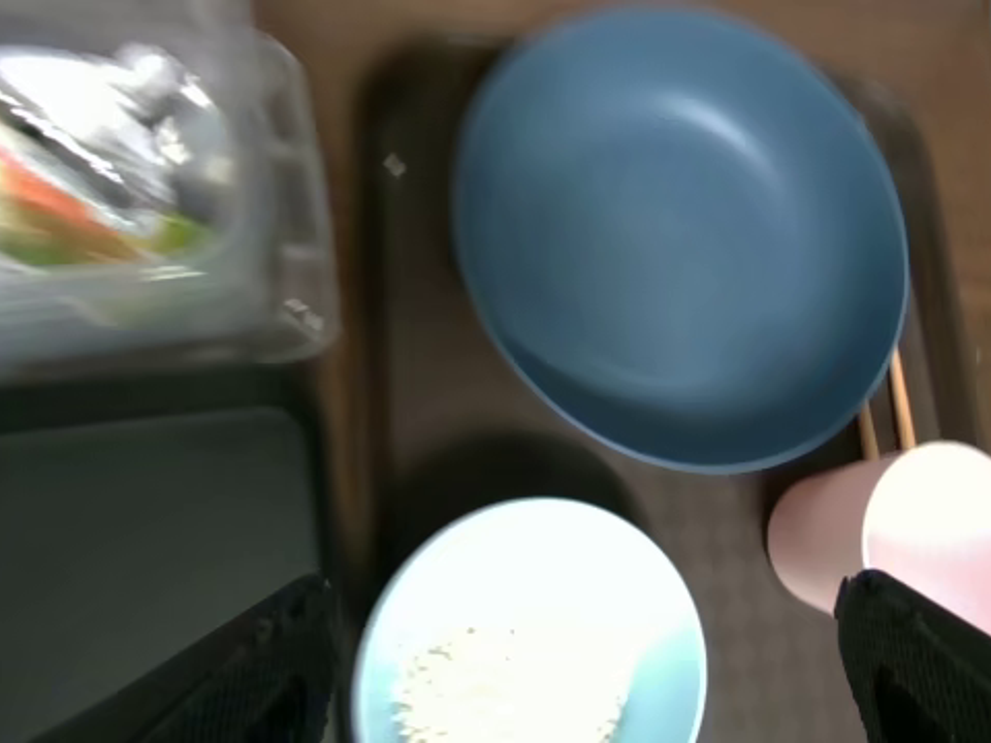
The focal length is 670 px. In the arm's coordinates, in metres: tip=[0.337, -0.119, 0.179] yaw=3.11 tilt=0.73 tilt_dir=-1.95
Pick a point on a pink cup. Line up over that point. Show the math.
Pink cup: at (917, 514)
Spot straight below the gripper: (453, 557)
Offset right in the picture ≈ 0.184 m
Offset up in the picture ≈ 0.018 m
Picture right, in the arm's axes = (cos(yaw), sin(yaw)) = (cos(3.11), sin(3.11)) = (-1.000, 0.032)
Picture up, in the arm's axes = (-sin(yaw), cos(yaw)) = (-0.032, -1.000)
Move = offset right · picture right + offset up · picture up = 0.184 · (-1.000, 0.032) + 0.018 · (-0.032, -1.000) = (-0.185, -0.012) m
Target = tip + move = (0.337, -0.119) + (-0.185, -0.012) = (0.152, -0.131) m
Length of the move = √((-0.185)² + (-0.012)²) = 0.185 m
Lined up to begin with (within 0.02 m)? 0.185 ≥ 0.02, so no
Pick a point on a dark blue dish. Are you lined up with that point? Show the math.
Dark blue dish: at (684, 234)
Spot straight below the gripper: (453, 557)
Offset right in the picture ≈ 0.104 m
Offset up in the picture ≈ 0.149 m
Picture right, in the arm's axes = (cos(yaw), sin(yaw)) = (cos(3.11), sin(3.11)) = (-1.000, 0.032)
Picture up, in the arm's axes = (-sin(yaw), cos(yaw)) = (-0.032, -1.000)
Move = offset right · picture right + offset up · picture up = 0.104 · (-1.000, 0.032) + 0.149 · (-0.032, -1.000) = (-0.109, -0.146) m
Target = tip + move = (0.337, -0.119) + (-0.109, -0.146) = (0.228, -0.265) m
Length of the move = √((-0.109)² + (-0.146)²) = 0.182 m
Lined up (within 0.02 m)? 0.182 ≥ 0.02, so no
